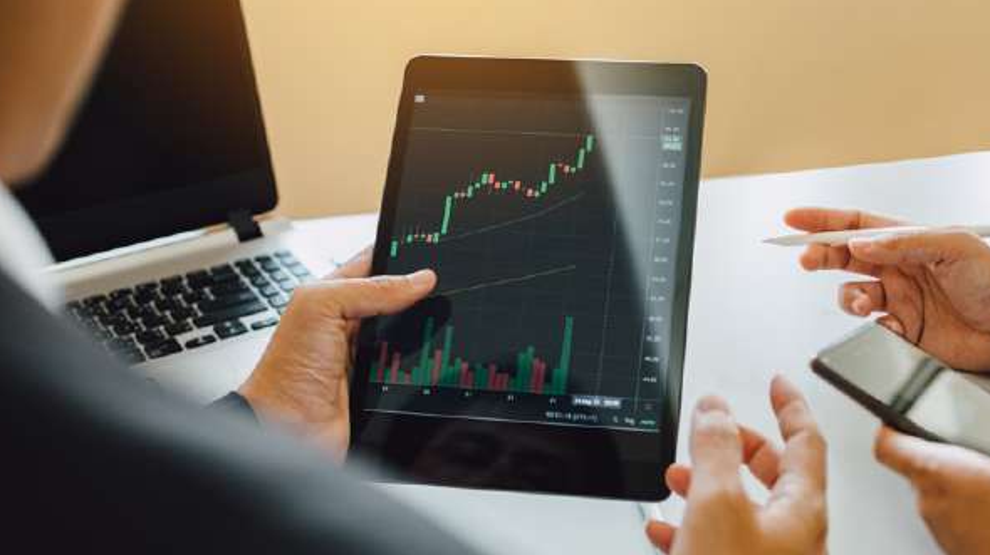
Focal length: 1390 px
Prompt: Find the depth of the stylus pen.
(A) 55.8 centimeters
(B) 81.3 centimeters
Response: B

Prompt: Find the depth of the tablet.
(A) 112.1 centimeters
(B) 74.9 centimeters
(C) 250.7 centimeters
(D) 167.6 centimeters
Response: B

Prompt: Find the depth of the spot at pixel (635, 507).
(A) 72.0 centimeters
(B) 36.6 centimeters
Response: A

